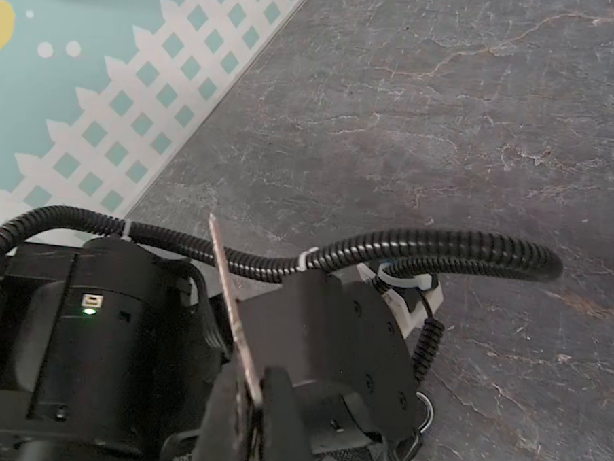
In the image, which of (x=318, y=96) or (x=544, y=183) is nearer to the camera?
(x=544, y=183)

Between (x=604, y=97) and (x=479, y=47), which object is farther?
(x=479, y=47)

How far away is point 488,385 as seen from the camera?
0.384 m

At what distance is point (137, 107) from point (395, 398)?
62.4 cm

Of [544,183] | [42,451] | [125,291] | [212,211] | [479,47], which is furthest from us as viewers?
[212,211]

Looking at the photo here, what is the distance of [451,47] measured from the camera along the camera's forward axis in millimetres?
539

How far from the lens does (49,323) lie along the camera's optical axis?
0.179m

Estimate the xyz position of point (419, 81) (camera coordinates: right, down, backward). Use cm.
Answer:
(13.1, -16.8, -54.0)

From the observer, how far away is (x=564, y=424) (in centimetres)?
35.6

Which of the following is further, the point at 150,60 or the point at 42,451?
the point at 150,60

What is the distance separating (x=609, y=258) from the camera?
0.384 m

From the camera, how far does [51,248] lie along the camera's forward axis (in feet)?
0.643

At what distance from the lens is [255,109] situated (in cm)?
64.8

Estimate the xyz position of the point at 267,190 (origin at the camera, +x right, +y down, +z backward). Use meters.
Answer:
(-0.051, -0.049, -0.567)

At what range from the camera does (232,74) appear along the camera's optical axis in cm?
77.9

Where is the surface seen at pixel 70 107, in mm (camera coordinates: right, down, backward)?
(-348, -167, -615)

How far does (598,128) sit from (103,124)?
2.035 feet

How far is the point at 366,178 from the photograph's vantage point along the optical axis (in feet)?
1.678

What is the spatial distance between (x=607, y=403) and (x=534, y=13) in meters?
0.370

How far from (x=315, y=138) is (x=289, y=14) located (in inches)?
11.76

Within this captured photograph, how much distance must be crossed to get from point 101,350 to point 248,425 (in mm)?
118

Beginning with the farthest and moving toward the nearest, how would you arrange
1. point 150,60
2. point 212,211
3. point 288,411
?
point 150,60
point 212,211
point 288,411

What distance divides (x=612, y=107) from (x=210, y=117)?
0.499m
